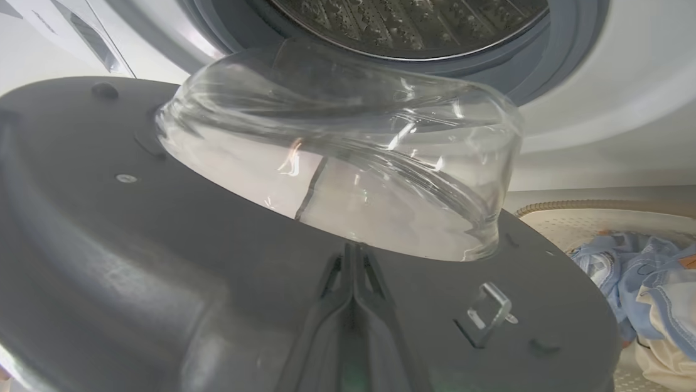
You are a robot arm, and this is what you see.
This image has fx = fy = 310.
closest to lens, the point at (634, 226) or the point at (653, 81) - The point at (653, 81)
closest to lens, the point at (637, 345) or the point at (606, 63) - The point at (606, 63)
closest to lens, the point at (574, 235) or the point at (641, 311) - The point at (641, 311)
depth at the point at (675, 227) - 13.2 inches
